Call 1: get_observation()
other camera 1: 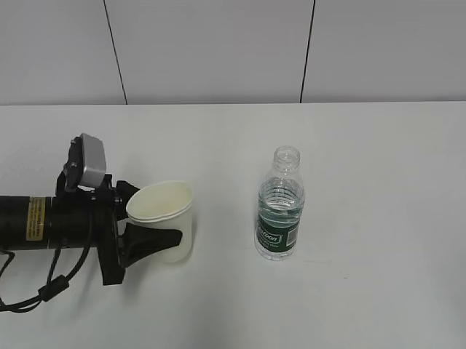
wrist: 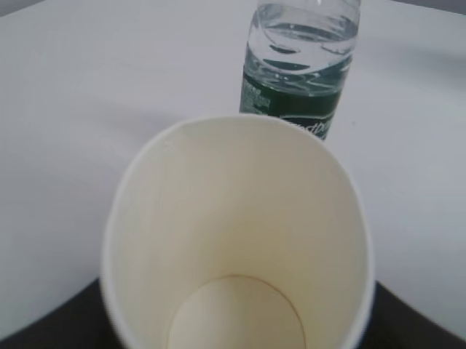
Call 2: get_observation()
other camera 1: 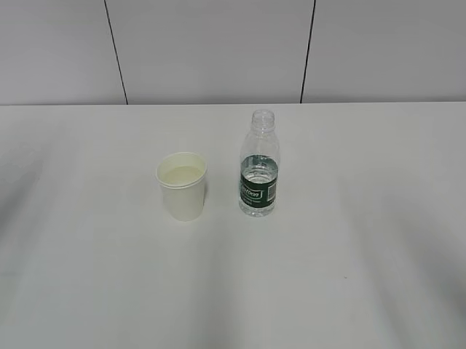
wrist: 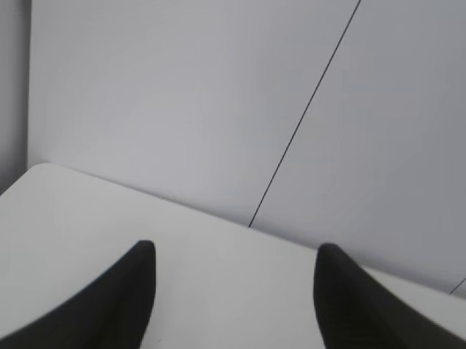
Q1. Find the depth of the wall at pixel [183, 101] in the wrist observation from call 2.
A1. About 547mm

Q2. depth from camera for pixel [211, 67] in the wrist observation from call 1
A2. About 389mm

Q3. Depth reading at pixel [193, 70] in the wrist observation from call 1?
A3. About 381mm

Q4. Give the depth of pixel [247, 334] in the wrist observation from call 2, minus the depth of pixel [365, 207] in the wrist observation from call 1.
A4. 229mm

